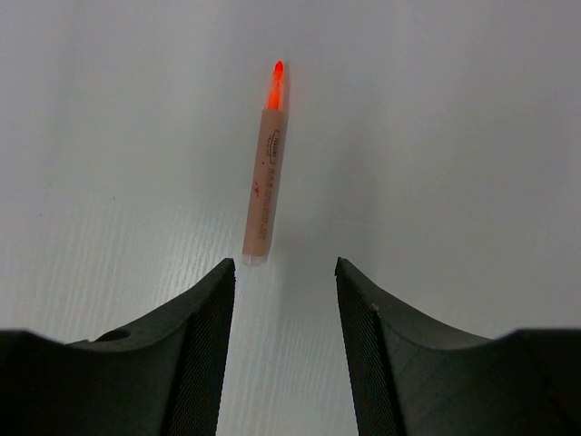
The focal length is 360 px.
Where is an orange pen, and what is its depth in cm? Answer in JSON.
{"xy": [263, 193], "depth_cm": 18.6}
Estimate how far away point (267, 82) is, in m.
0.190
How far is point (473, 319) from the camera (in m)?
0.183
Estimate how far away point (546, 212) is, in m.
0.179
